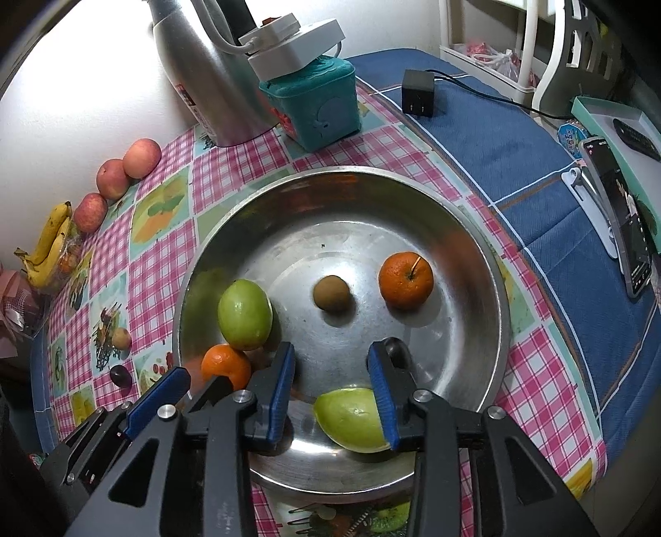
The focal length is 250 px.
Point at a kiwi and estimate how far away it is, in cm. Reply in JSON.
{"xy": [331, 295], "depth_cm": 16.4}
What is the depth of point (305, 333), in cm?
17.6
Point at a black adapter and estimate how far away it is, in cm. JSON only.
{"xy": [418, 82], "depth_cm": 20.2}
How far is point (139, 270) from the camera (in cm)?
24.2
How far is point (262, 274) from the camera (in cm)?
19.9
